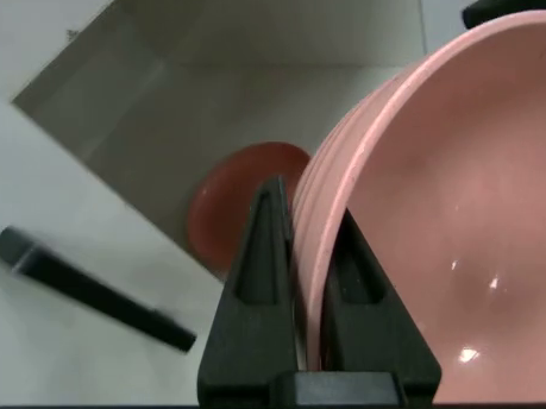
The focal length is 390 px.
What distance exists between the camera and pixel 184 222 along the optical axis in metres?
0.496

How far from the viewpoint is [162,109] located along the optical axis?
25.69 inches

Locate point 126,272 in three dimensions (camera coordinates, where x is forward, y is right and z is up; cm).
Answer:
(16.6, -6.2, -2.9)

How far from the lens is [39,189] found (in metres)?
0.132

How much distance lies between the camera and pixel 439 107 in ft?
0.423

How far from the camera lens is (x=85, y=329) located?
153 mm

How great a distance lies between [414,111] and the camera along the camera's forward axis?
0.127m

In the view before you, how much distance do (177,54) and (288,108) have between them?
0.241 metres

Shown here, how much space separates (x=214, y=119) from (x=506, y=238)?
0.489 metres

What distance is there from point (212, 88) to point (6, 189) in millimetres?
555

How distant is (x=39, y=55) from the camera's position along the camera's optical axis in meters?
0.130

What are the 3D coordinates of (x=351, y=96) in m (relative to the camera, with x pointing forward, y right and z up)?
(0.512, 0.102, 0.139)

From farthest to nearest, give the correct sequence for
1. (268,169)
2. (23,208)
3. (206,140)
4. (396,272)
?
1. (206,140)
2. (268,169)
3. (396,272)
4. (23,208)

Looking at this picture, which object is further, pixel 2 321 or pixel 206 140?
pixel 206 140

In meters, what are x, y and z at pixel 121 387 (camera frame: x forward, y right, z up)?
(0.171, -0.067, -0.081)

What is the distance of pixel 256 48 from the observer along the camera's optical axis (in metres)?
0.559

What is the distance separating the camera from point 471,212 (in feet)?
0.526

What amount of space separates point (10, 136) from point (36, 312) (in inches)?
2.44

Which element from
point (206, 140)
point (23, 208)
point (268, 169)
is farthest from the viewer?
point (206, 140)

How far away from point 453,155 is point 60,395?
0.582ft

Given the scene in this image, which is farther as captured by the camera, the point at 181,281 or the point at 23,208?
the point at 181,281

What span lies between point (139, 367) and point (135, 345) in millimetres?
12
